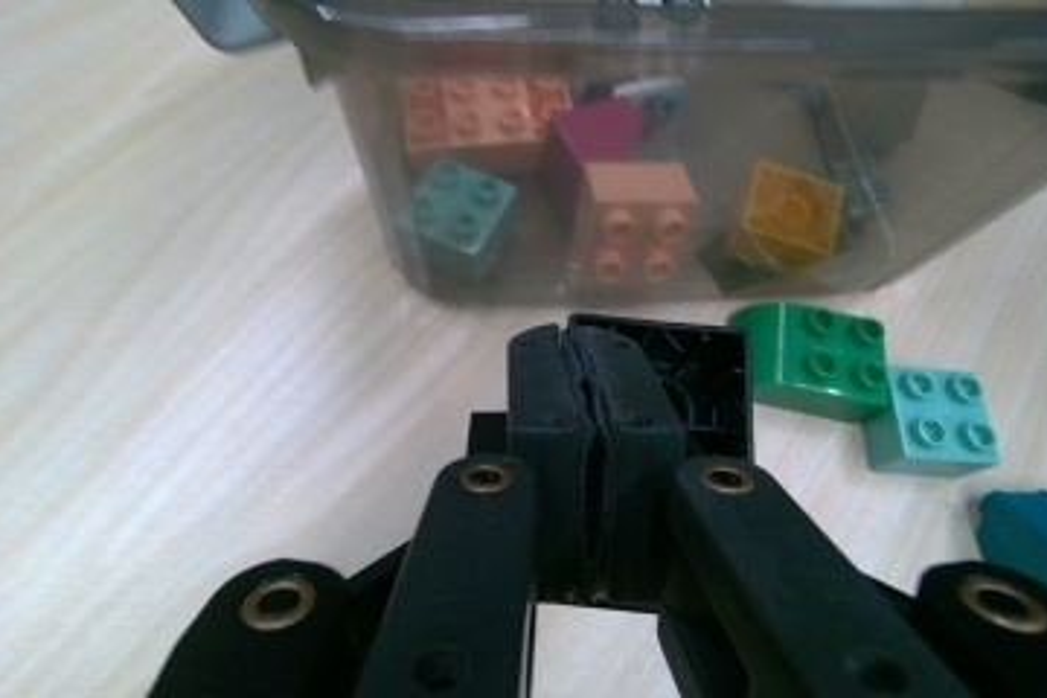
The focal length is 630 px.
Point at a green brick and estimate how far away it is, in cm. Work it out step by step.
Location: (815, 347)
Edges: (800, 412), (820, 309)
Size in pixels = √((820 − 800)² + (412 − 309)²) = 105 px
Real size ≈ 3.6 cm
Depth = focal length × real size / size in pixels = 630 × 3.6 / 105 = 21.6 cm
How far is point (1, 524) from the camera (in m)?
0.186
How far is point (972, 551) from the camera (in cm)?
20.4
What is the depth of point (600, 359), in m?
0.107
